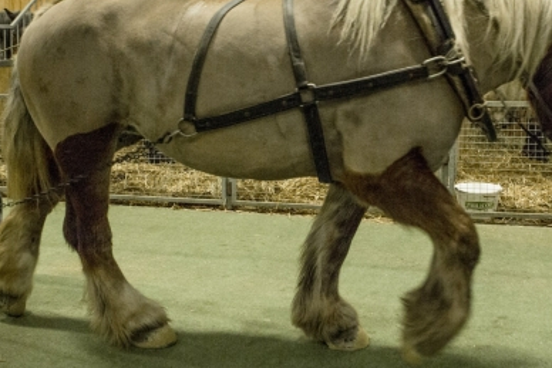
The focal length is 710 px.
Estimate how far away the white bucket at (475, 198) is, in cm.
466.4
